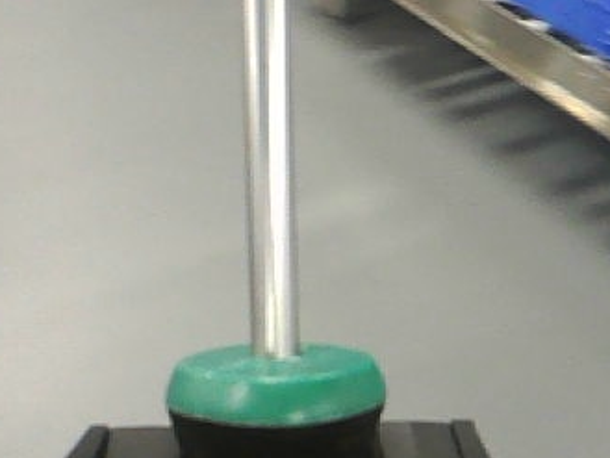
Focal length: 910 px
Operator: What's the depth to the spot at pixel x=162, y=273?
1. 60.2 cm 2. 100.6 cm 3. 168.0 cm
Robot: 3
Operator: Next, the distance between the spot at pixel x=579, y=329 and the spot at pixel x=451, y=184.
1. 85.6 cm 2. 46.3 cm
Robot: 2
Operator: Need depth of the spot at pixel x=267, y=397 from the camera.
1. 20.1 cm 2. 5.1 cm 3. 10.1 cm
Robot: 3
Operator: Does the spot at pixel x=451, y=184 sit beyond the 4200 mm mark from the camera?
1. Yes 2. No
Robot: 2
